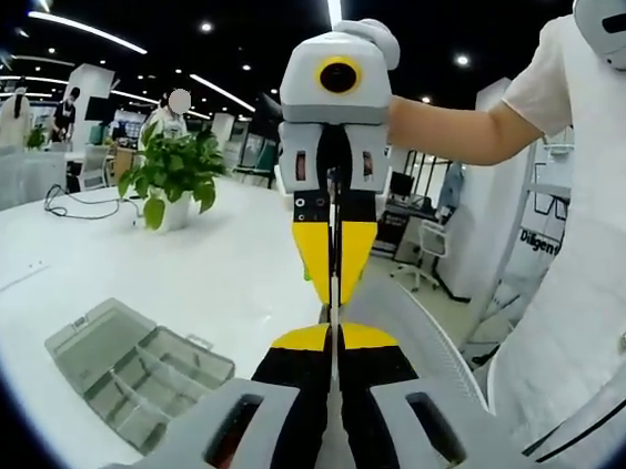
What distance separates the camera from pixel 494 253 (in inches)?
65.96

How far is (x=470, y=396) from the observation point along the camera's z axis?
0.111 m

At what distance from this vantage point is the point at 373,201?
133 millimetres

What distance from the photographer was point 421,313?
0.720 feet

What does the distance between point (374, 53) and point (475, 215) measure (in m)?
2.571

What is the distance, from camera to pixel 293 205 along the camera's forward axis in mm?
138

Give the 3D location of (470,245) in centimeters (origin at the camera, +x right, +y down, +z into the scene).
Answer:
(164.4, 14.0, 206.6)

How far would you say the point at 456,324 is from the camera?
5.399 feet

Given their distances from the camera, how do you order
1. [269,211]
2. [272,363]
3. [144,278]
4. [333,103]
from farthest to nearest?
[269,211] > [144,278] > [333,103] > [272,363]

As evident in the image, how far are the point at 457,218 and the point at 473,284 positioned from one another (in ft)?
2.802

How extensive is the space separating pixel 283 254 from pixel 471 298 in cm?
212.5

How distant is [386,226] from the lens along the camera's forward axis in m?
2.928

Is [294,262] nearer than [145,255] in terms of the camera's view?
No

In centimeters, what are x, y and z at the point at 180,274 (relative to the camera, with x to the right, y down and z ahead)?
(-28.0, 8.7, 43.2)

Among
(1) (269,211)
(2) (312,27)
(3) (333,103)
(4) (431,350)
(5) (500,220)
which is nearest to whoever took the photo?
(3) (333,103)

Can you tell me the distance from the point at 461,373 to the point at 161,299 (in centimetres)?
43.2

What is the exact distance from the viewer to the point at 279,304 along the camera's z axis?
43.2 centimetres

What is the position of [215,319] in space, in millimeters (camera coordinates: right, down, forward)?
(-160, 140, 343)

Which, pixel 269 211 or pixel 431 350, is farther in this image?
pixel 269 211

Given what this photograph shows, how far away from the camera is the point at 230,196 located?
1.241m

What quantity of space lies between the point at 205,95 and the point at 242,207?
5.132 meters

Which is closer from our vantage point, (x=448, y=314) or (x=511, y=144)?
(x=511, y=144)

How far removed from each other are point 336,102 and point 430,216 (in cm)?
293.7
